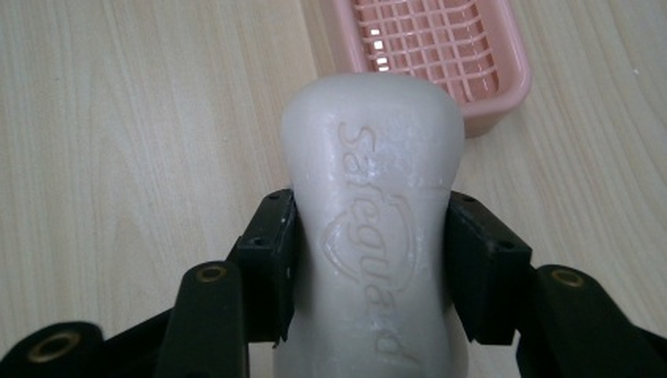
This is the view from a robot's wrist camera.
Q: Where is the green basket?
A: The basket is pink, not green; it's at the top
Q: does the spot at pixel (546,339) sit further than 4 cm away from the lens
A: Yes
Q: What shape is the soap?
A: Rounded bar with a narrower middle
Q: I want the one farther from the camera, the spot at pixel (614,82) or the white soap bar @ (370,229).
A: The spot at pixel (614,82)
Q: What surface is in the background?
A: A light wood-grain surface
